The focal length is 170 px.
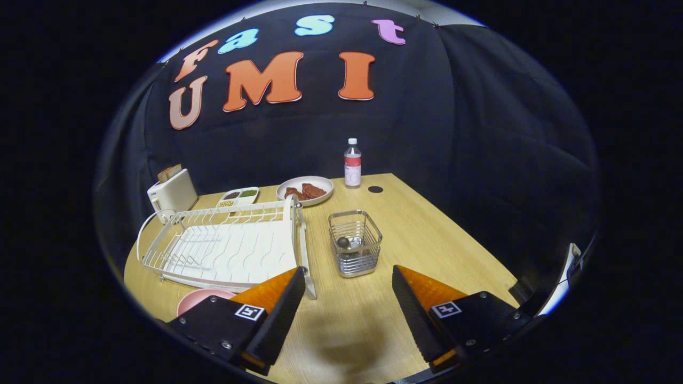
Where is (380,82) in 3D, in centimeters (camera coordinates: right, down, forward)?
(14.8, -56.9, 57.0)

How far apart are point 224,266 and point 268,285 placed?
0.251m

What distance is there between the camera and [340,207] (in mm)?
490

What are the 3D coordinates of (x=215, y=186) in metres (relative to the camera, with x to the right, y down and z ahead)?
(-0.596, -0.066, 0.644)

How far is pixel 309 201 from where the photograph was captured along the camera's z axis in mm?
478

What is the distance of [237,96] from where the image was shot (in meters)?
0.477

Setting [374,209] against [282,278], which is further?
[374,209]

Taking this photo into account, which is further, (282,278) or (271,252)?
(271,252)

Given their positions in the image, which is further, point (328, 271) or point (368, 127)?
point (368, 127)

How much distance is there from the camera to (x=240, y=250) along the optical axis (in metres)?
0.301

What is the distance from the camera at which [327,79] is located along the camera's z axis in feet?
1.740

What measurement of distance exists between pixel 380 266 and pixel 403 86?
0.800 meters

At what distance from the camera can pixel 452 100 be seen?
1.988 ft

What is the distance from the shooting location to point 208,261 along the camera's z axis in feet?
0.859

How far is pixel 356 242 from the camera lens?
32.2cm

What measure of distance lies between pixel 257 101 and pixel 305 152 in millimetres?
327

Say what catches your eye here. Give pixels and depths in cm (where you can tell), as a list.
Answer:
- white dish rack [224,248]: 30.1 cm
- wire basket [355,244]
- pink plate [199,296]
- clear bottle [353,164]
- wooden tabletop [427,240]: 33.6 cm
- small divided tray [238,197]: 52.4 cm

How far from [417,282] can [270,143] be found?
0.703 m
